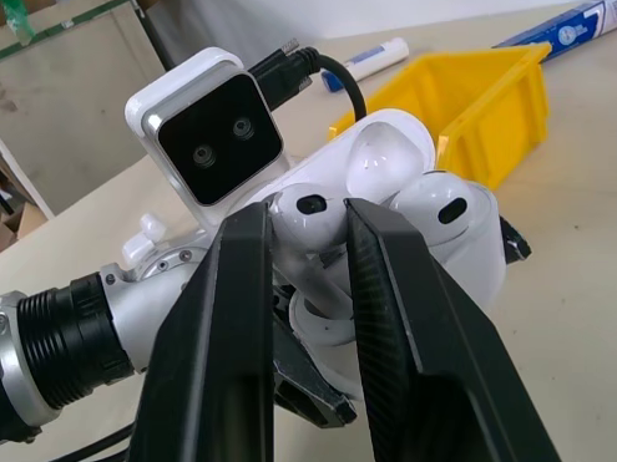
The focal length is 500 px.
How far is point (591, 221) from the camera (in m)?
0.302
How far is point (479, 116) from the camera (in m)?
0.327
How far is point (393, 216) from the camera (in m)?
0.087
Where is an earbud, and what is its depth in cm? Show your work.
Pixel: (436, 202)
Opposite edges: (414, 181), (464, 231)
Apparent span = sqrt((464 - 414)**2 + (231 - 181)**2) = 71 px
True span ~ 1.6 cm
Depth = focal length * true span / apparent span = 500 * 1.6 / 71 = 11.3 cm
